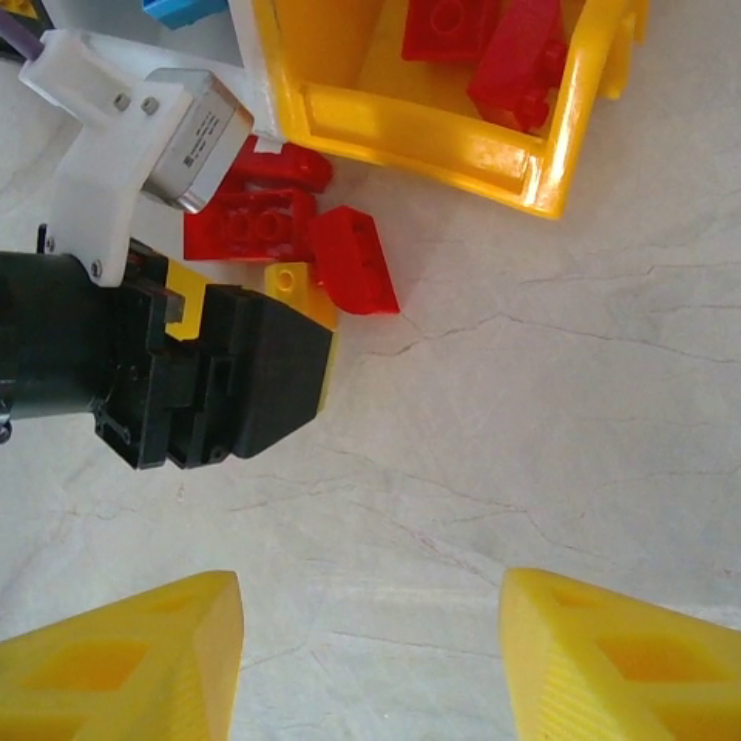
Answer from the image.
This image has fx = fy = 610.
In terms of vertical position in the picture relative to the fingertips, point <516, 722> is further down.
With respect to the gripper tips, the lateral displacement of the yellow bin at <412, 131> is 18 mm right.
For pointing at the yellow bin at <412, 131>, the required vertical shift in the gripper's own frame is up.
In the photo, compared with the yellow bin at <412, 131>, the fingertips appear lower.
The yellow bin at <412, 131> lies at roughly 223 mm from the camera.
